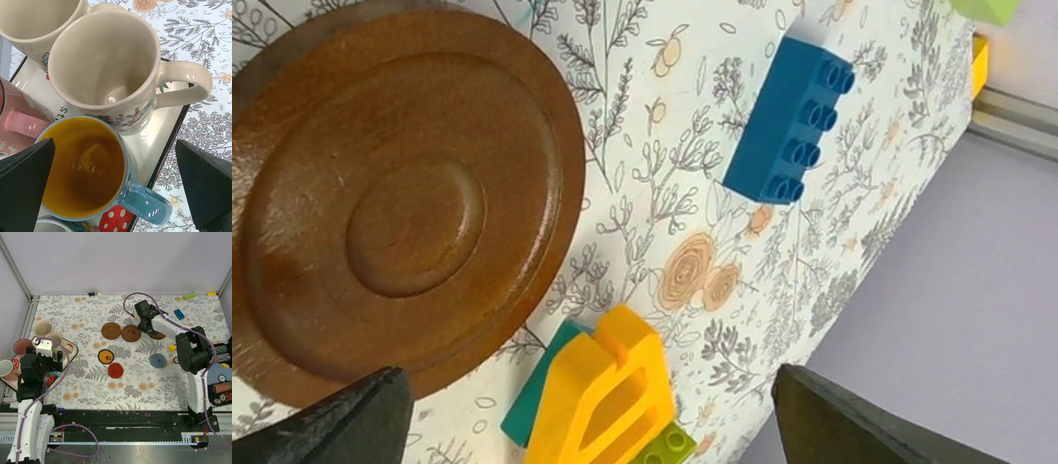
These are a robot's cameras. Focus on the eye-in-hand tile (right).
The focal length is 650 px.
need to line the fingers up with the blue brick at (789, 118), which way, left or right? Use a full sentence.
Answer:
Compared with the jaws, the blue brick at (789, 118) is off to the right.
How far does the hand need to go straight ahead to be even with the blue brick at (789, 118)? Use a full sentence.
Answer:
In the pointing direction, the distance still to close between the jaws and the blue brick at (789, 118) is 5.5 inches.
